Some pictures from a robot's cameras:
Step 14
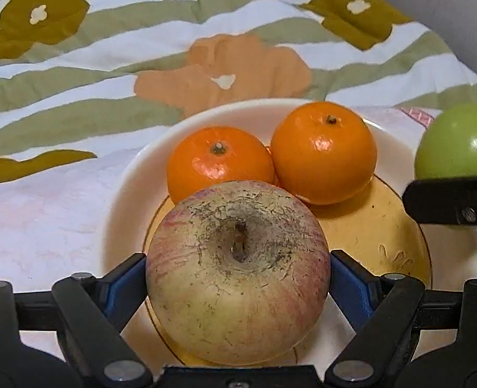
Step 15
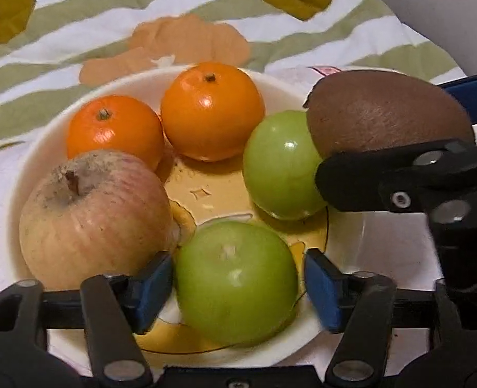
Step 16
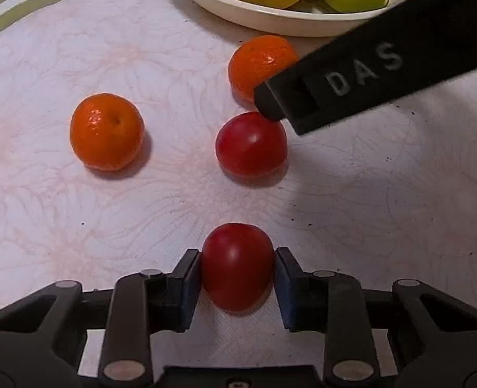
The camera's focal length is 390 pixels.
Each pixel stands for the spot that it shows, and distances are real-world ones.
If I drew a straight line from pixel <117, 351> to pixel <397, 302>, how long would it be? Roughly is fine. They're about 70 mm apart.
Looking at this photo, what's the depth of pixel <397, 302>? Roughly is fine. That's 94 mm.
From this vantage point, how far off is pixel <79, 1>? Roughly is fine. Close to 251 mm.
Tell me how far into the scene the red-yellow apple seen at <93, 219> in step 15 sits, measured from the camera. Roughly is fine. 145 mm.
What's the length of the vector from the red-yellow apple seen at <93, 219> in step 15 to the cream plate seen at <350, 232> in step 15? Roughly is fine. My estimate is 120 mm.
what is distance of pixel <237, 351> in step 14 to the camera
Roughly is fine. The camera is 123 mm from pixel <237, 351> in step 14.
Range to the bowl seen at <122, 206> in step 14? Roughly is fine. Looks like 201 mm.
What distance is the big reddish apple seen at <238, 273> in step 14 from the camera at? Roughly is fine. It's about 125 mm away.
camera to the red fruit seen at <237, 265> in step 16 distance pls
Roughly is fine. 138 mm.
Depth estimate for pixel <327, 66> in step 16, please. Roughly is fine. 87 mm or so.
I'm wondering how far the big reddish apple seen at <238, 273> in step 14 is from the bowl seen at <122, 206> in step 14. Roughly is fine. Roughly 100 mm in a straight line.
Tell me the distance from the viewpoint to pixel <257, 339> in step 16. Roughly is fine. The depth is 156 mm.
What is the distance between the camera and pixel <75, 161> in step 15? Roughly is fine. I'd estimate 167 mm.
